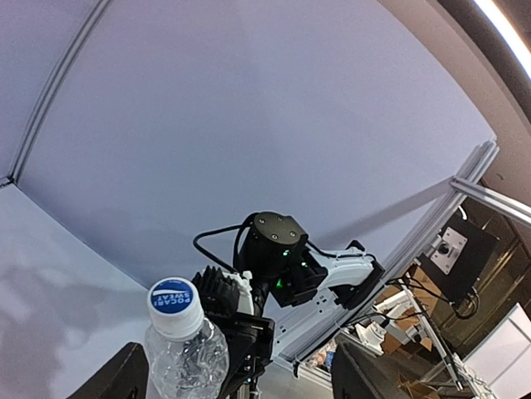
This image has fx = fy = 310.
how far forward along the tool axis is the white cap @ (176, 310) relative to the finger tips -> 0.056 meters
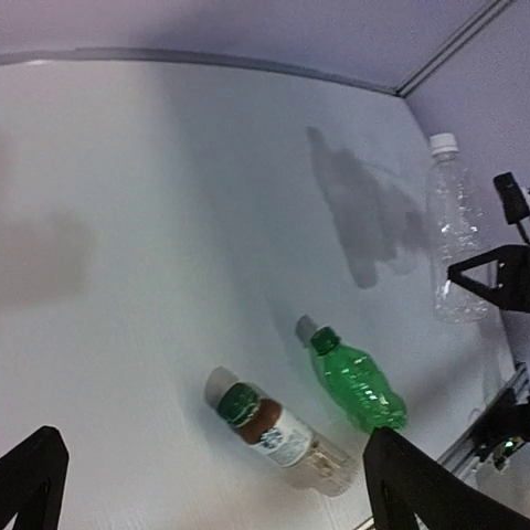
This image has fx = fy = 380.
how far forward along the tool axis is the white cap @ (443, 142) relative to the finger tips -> 0.310 meters
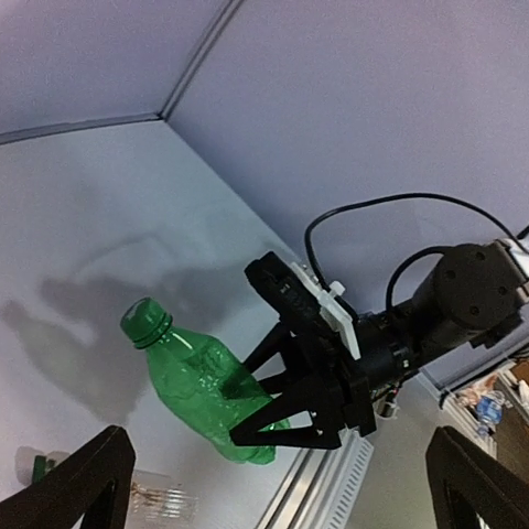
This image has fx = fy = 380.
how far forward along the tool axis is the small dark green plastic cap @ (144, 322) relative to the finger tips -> 0.122 meters
